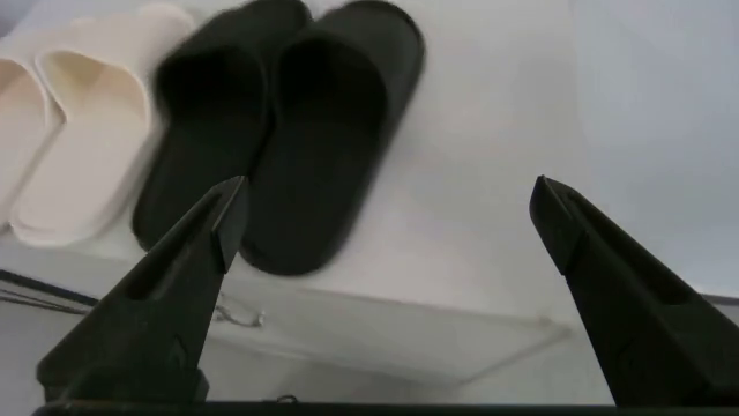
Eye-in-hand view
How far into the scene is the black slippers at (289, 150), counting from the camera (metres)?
The distance between the lens and the black slippers at (289, 150) is 0.291m.
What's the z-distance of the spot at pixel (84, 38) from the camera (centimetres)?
The spot at pixel (84, 38) appears at a camera distance of 32.0cm.
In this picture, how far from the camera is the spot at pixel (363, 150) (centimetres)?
The depth of the spot at pixel (363, 150) is 28.2cm.
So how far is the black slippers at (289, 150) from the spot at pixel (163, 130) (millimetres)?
A straight line from the black slippers at (289, 150) to the spot at pixel (163, 130) would be 111mm long.
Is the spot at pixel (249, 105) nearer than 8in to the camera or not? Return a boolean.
false
